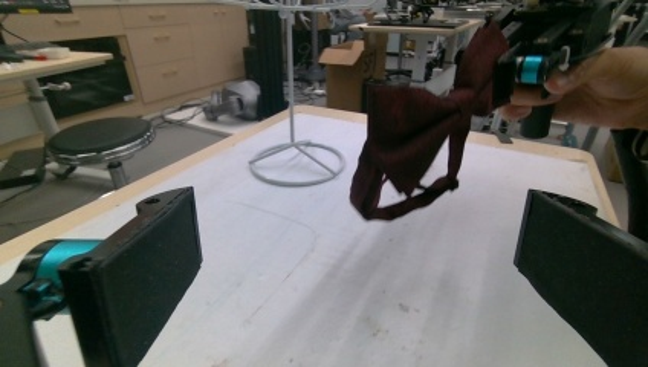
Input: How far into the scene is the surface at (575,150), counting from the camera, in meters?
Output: 0.527 m
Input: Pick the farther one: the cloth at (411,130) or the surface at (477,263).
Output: the surface at (477,263)
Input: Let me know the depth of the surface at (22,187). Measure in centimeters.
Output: 168.8 cm
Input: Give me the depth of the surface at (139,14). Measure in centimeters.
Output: 240.5 cm
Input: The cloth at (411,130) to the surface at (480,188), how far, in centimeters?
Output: 29.1 cm
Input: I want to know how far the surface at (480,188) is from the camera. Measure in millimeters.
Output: 423 mm
